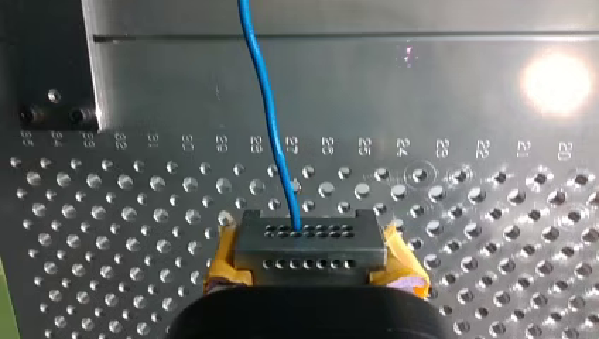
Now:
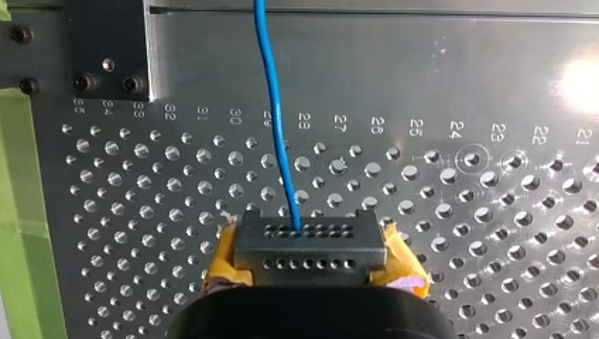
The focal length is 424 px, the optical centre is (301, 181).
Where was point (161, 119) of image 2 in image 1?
[112, 148]
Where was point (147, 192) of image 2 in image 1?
[101, 224]
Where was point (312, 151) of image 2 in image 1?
[266, 174]
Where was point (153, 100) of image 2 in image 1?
[102, 130]
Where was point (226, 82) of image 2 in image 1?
[176, 109]
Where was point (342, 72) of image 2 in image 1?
[290, 95]
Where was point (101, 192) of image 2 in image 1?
[55, 225]
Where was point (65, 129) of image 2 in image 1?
[14, 162]
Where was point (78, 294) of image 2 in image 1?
[38, 330]
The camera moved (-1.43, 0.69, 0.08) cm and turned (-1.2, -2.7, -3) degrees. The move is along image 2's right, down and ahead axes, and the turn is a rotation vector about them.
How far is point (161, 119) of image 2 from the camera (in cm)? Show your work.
Match in image 1: (112, 148)
Lens distortion: small
Corrected for the turn = (112, 148) rotated by (1.2, 2.7, 3) degrees = (137, 131)
Shift in x = 137 − 161 = -24 px
Pixels from centre = 137 − 301 = -164 px
Depth = (focal length × move right − pixels from centre × move ahead) ÷ shift = (424 × (-1.43) − (-164) × 0.08) ÷ (-24) = (-606.32 − (-13.12)) ÷ (-24) = -593.2 ÷ (-24) = 24.7 cm
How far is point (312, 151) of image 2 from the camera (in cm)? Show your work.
Match in image 1: (266, 174)
Lens distortion: small
Corrected for the turn = (266, 174) rotated by (1.2, 2.7, 3) degrees = (287, 164)
Shift in x = 287 − 312 = -25 px
Pixels from centre = 287 − 301 = -14 px
Depth = (focal length × move right − pixels from centre × move ahead) ÷ shift = (424 × (-1.43) − (-14) × 0.08) ÷ (-25) = (-606.32 − (-1.12)) ÷ (-25) = -605.2 ÷ (-25) = 24.2 cm
